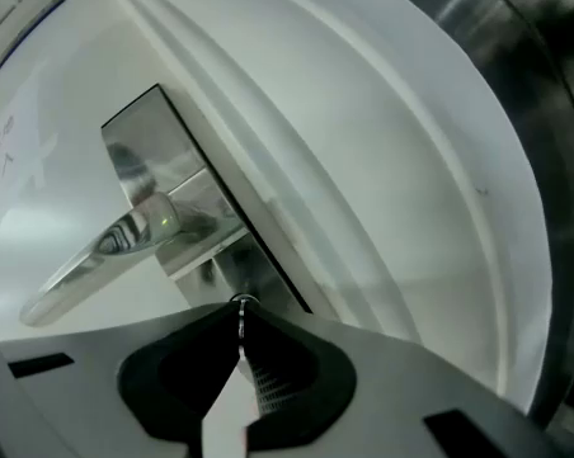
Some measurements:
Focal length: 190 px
(1) Camera-to-lever handle at (89, 256) range? [cm]
Solution: 5.4 centimetres.
(2) Work out how far the steel lock plate at (168, 180) is from the camera's viewpoint. [cm]
Solution: 11.6 centimetres.
(3) Distance from the steel lock plate at (168, 180) to the lever handle at (89, 256)? [cm]
Solution: 7.9 centimetres.
